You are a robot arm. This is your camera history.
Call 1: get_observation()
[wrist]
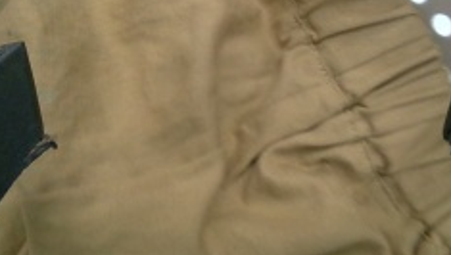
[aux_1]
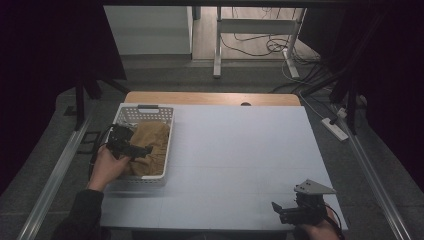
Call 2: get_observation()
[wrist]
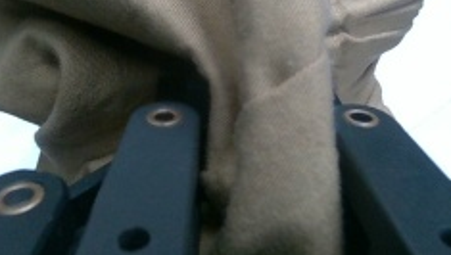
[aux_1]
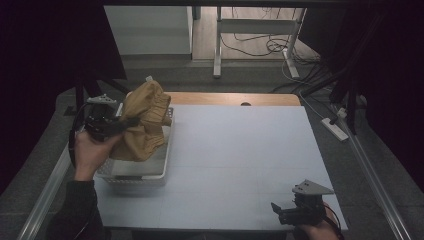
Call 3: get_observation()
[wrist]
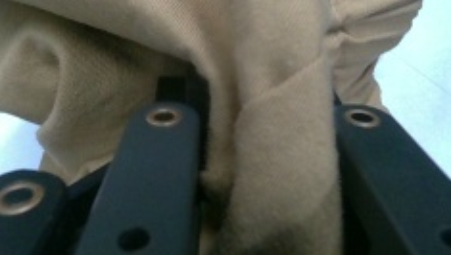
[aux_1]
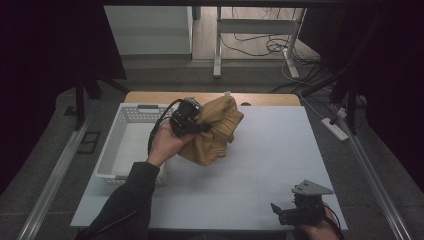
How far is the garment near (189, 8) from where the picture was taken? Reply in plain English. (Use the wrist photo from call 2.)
The garment near (189, 8) sits about 8.2 cm away.
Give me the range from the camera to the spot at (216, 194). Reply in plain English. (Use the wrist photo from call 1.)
It's about 13.1 cm away.
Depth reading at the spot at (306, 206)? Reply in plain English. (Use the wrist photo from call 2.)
I'd say 6.8 cm.
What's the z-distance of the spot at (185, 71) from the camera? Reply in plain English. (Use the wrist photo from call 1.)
Somewhere near 14.0 cm.
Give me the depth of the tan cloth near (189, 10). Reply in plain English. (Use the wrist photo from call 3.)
Close to 7.9 cm.
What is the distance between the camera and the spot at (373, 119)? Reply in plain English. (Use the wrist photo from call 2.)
About 8.2 cm from the camera.
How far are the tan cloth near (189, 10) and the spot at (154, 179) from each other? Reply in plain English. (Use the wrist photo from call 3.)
That's roughly 3.4 cm.
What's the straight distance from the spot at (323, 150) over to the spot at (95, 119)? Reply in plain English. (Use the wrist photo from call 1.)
They're about 7.8 cm apart.
